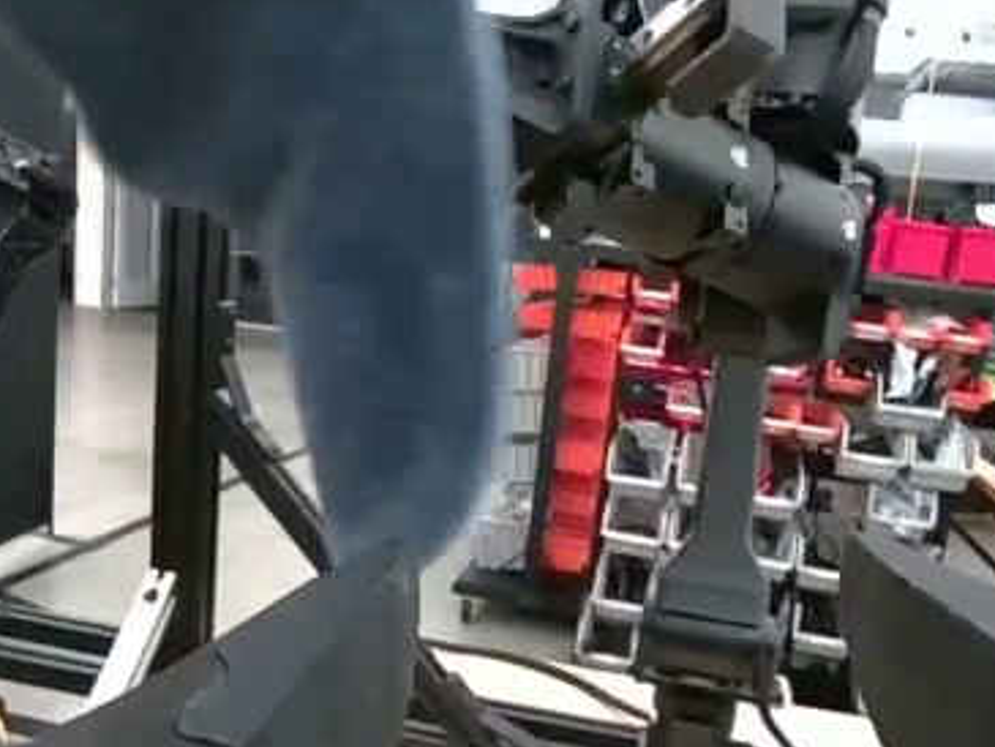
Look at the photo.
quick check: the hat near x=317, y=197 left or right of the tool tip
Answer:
left
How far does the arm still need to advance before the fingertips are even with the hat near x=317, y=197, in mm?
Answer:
59 mm
